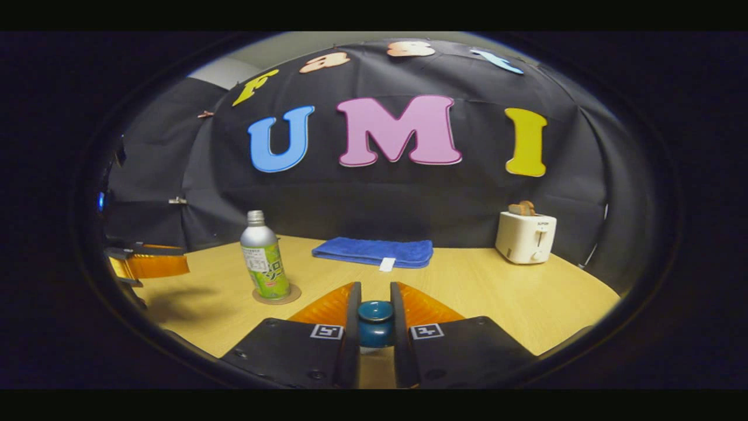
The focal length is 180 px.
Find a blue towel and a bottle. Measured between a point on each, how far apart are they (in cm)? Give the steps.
Blue towel: pixel (343, 249), depth ≈ 52.0 cm
Bottle: pixel (258, 240), depth ≈ 21.8 cm
Gap in the image plane ≈ 9.8 cm
Depth gap = 52.0 - 21.8 = 30.2 cm
Straight-line distance = √(gap in the image plane² + depth gap²) = √(9.8² + 30.2²) = 31.8 cm
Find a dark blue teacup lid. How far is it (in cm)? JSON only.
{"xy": [375, 310], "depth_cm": 10.0}
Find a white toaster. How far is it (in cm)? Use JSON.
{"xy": [512, 238], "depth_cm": 36.9}
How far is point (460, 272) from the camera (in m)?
0.38
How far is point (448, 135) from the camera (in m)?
0.42
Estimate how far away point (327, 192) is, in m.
0.57
